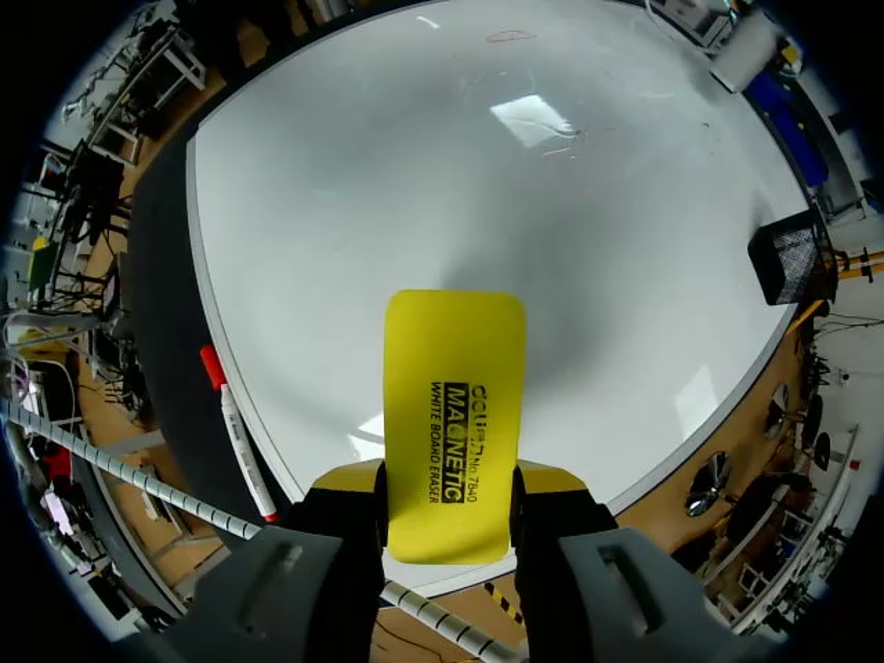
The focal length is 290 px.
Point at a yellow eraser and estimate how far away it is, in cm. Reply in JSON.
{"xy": [452, 344], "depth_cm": 9.1}
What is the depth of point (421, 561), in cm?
8.5
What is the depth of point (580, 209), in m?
0.175
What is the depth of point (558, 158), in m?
0.176
